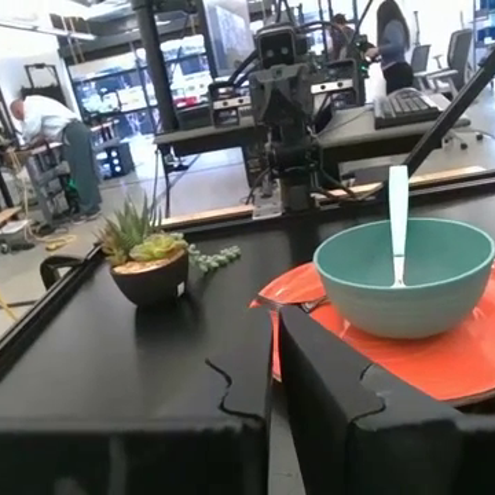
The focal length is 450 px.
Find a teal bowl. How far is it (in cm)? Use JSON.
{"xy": [406, 297], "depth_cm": 32.4}
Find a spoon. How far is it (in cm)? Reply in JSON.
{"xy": [396, 226], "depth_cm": 44.0}
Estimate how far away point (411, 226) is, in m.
0.45
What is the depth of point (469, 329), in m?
0.37
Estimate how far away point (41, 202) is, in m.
4.46
